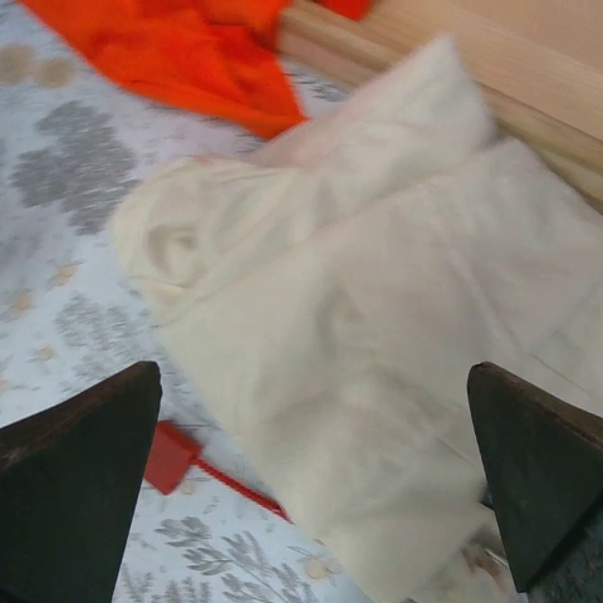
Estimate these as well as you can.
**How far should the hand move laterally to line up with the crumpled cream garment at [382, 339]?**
My estimate is 33 millimetres right.

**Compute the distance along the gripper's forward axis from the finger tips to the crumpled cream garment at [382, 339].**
Something like 79 millimetres.

